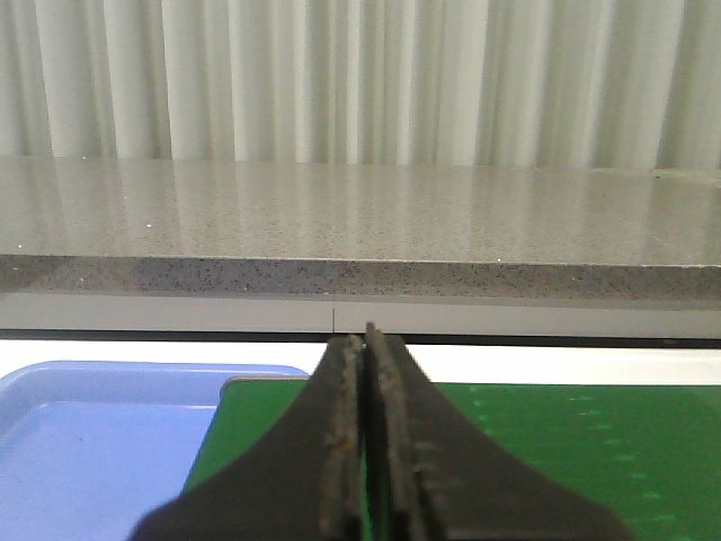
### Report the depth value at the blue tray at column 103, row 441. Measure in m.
0.428 m

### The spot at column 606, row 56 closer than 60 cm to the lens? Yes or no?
No

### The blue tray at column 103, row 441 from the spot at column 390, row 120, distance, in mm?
785 mm

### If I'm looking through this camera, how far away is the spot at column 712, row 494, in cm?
29.3 cm

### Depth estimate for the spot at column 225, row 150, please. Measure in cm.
107.7 cm

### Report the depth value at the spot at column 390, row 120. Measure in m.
1.060 m

